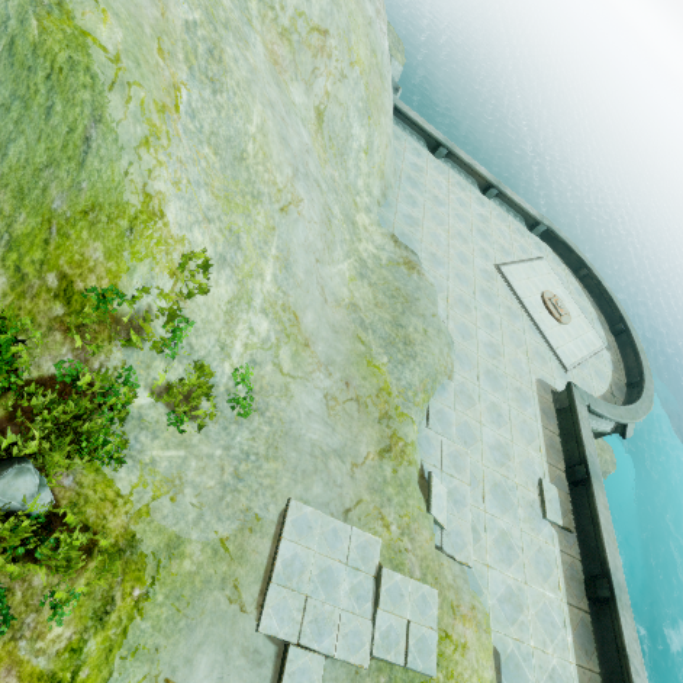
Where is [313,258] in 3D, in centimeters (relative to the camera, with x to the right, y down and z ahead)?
(-81, -234, 1300)

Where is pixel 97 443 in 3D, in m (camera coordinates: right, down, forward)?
(-3.79, 1.57, 6.97)

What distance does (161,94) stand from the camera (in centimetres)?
765

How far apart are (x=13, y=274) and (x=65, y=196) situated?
1.49 m

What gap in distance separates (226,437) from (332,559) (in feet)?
10.7

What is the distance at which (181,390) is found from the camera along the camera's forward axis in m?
9.10

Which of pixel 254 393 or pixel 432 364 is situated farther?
pixel 432 364

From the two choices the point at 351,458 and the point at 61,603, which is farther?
the point at 351,458

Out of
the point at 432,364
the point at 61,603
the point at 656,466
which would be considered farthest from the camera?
the point at 656,466

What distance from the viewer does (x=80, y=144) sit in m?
6.58

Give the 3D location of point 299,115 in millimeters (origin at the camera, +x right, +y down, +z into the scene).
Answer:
(-1280, -6730, 13604)

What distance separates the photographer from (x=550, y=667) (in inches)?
491

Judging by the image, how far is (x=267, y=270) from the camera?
11.2m

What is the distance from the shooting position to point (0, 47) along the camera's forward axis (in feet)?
18.3

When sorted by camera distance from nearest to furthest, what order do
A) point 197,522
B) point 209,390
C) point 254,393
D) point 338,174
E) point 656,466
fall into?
point 197,522, point 209,390, point 254,393, point 338,174, point 656,466

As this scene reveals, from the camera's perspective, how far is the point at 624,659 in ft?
43.1

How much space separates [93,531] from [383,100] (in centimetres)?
1784

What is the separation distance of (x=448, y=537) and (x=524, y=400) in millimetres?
7513

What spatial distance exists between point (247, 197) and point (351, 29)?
9600 mm

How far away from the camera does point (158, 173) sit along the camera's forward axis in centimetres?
779

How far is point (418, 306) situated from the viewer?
16.1m

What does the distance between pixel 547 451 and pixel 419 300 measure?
7132 mm

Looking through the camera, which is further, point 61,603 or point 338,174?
point 338,174
